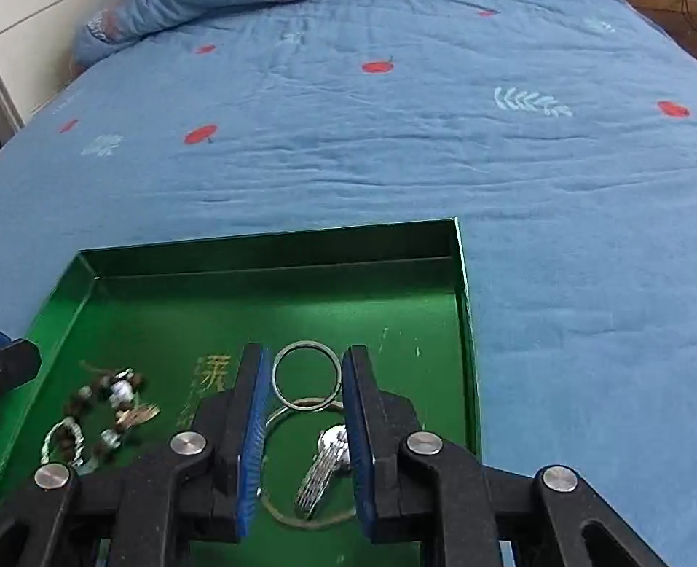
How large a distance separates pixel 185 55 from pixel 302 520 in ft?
2.93

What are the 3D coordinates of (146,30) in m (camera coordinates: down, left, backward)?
(-0.696, 0.553, -1.005)

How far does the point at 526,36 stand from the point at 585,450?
2.022ft

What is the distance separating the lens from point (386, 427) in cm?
8.6

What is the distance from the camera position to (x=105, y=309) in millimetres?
316

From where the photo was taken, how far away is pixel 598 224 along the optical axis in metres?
0.29

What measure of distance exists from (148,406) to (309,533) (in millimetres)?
122

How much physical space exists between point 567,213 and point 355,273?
0.17 m

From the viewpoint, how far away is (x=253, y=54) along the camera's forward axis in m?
0.70

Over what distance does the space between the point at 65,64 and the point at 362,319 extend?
1.63m

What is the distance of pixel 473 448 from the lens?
0.602 ft

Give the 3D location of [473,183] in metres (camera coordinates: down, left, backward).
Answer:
(-0.080, -0.103, -0.352)

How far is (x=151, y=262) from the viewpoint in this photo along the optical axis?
0.32 metres

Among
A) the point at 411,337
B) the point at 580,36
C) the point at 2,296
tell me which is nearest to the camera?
the point at 411,337

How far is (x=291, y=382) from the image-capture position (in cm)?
24.9

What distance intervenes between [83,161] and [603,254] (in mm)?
618

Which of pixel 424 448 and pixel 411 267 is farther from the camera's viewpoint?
pixel 411 267

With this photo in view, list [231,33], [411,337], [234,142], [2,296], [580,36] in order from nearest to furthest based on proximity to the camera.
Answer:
[411,337]
[2,296]
[234,142]
[580,36]
[231,33]

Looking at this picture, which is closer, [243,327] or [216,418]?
[216,418]

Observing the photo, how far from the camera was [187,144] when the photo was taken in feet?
1.60

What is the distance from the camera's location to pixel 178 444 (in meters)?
0.07

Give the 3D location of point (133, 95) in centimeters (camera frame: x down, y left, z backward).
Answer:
(-33.5, 38.4, -68.8)

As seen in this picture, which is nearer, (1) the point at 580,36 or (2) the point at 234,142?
(2) the point at 234,142
